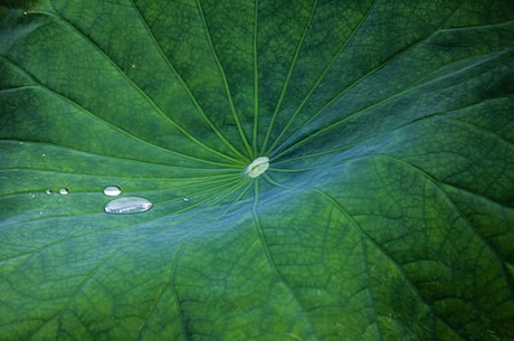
The water bead seen at <127, 206>, length end to end? (Unit: millimeters) 25
How far does the camera sit from the water bead seen at <127, 206>? (Unit: millimeters) 423
